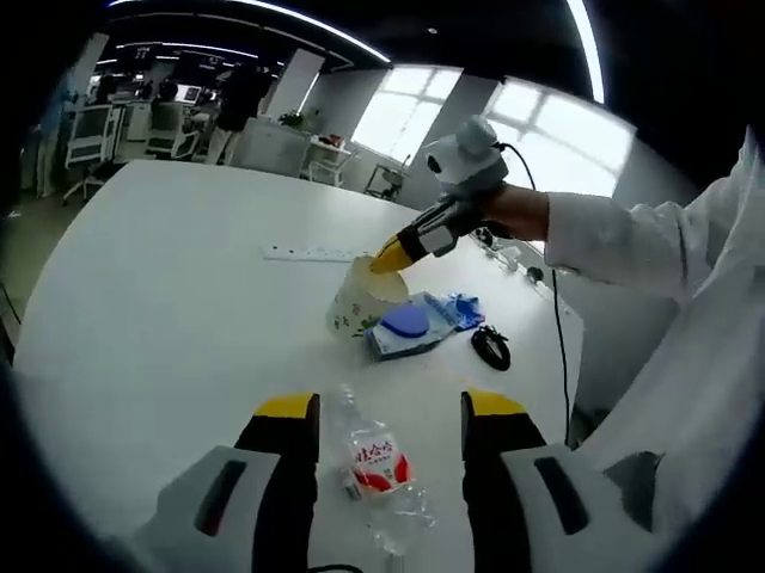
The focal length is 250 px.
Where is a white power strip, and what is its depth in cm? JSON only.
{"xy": [305, 254], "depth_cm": 47.1}
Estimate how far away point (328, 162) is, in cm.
294.7
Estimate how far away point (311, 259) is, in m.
0.468
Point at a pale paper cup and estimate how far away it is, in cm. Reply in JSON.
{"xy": [356, 308], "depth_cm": 25.6}
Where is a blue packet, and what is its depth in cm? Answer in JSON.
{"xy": [412, 328], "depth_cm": 41.0}
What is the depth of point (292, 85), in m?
3.984
